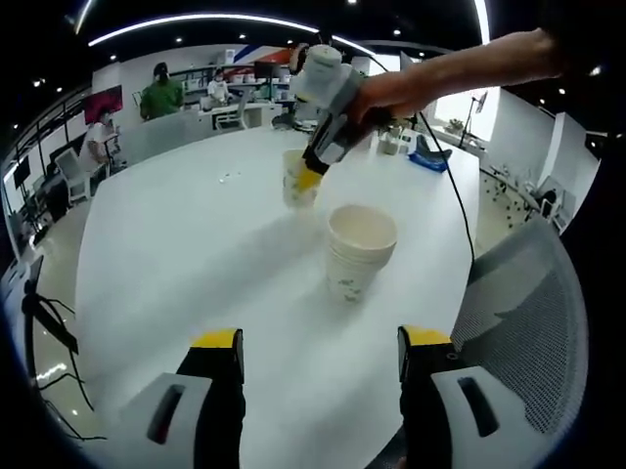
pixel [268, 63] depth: 258.4 centimetres
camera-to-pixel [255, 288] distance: 26.2 centimetres
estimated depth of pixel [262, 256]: 30.7 centimetres
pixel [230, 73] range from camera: 281.4 centimetres
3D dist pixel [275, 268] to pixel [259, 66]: 383.0 centimetres
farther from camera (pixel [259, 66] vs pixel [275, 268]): pixel [259, 66]
